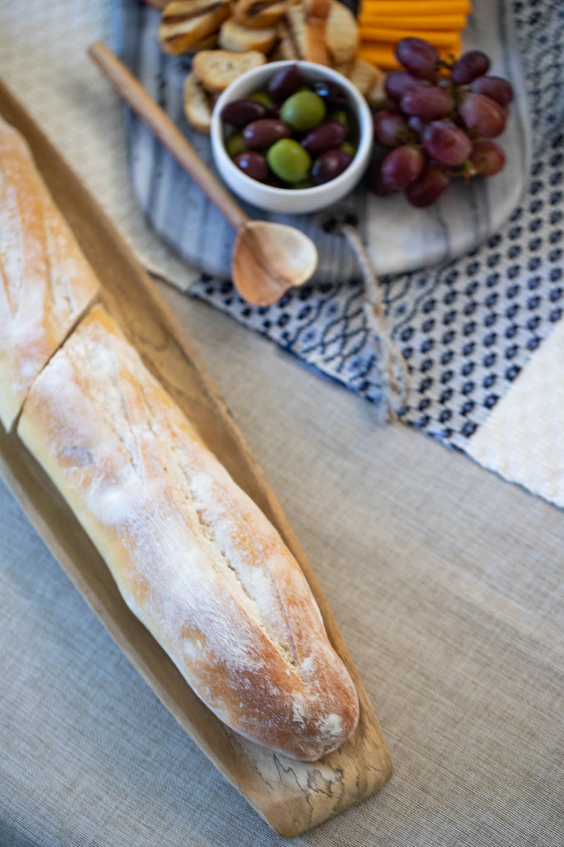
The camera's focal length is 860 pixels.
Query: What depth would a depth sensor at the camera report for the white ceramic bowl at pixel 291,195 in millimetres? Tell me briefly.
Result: The white ceramic bowl at pixel 291,195 sits about 497 millimetres away.
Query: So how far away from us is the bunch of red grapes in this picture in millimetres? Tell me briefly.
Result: Maybe 494 millimetres.
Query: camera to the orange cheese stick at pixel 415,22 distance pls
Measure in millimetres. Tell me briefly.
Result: About 529 millimetres.
